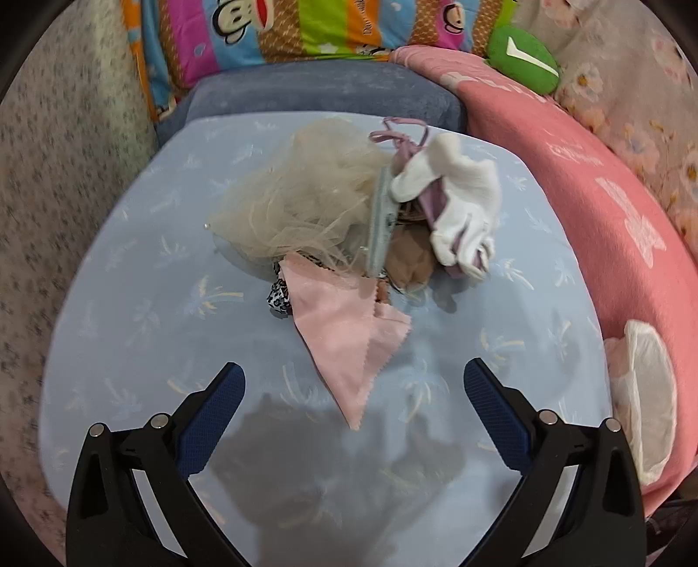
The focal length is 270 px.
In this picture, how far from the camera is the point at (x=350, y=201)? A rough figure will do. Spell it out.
Eighteen centimetres
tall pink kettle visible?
No
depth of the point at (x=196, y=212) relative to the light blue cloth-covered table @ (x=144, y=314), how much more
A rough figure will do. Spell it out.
Seven centimetres
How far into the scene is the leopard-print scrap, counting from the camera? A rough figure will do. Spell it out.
Twenty centimetres
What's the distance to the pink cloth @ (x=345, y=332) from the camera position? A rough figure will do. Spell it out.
Nineteen centimetres
